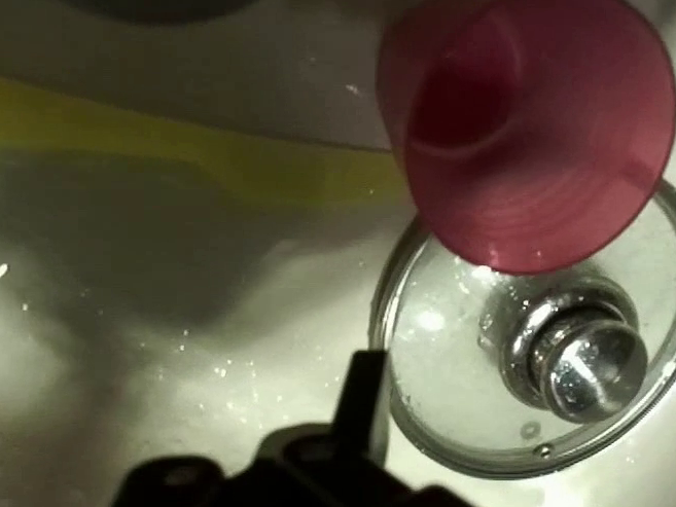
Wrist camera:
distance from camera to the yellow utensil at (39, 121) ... 24.7 centimetres
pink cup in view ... YES
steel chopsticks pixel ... no steel chopsticks visible
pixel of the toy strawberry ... no toy strawberry in view
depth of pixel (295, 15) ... 25.0 centimetres
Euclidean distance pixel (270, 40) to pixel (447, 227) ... 9.2 centimetres
